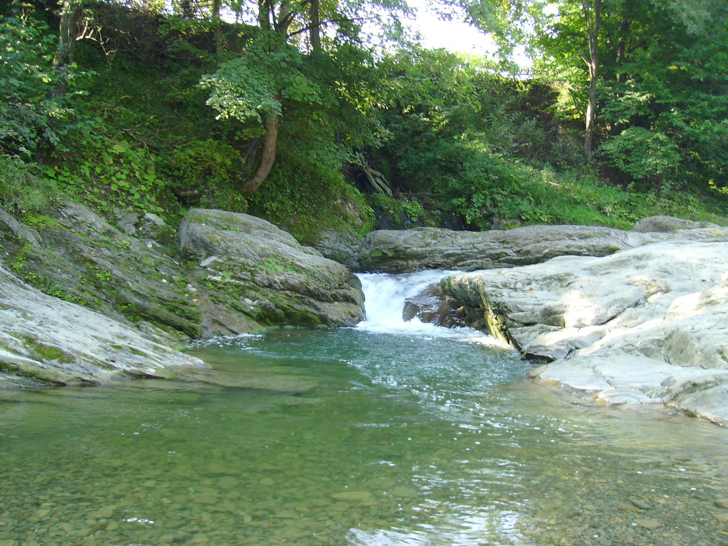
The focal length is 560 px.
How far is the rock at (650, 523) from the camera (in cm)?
240.4
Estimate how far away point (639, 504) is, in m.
2.605
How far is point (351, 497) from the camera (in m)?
2.680
